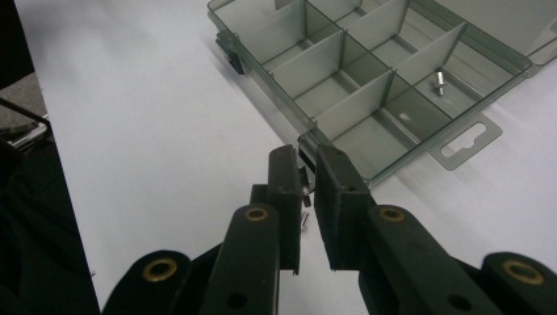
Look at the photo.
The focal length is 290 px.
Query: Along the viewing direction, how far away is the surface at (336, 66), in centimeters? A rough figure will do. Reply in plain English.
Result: Around 23 cm.
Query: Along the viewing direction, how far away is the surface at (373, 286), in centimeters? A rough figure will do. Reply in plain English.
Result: Around 7 cm.
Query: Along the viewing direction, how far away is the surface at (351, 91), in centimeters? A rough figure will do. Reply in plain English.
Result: Around 22 cm.
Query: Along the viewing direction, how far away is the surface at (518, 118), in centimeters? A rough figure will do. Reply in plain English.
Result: Around 20 cm.
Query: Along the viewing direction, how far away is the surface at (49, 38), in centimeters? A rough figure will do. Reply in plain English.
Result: Around 31 cm.
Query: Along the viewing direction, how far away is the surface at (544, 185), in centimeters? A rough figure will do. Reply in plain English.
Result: Around 18 cm.
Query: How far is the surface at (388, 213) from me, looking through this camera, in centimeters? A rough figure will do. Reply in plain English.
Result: Maybe 7 cm.
